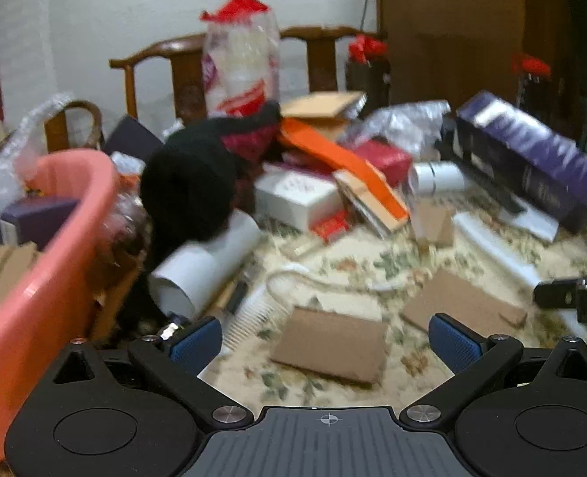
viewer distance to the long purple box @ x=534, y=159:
26 centimeters
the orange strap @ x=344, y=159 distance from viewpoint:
32 centimeters
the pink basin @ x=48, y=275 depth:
11 centimeters
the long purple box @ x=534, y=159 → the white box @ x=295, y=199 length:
24 centimeters
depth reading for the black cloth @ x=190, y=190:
22 centimeters
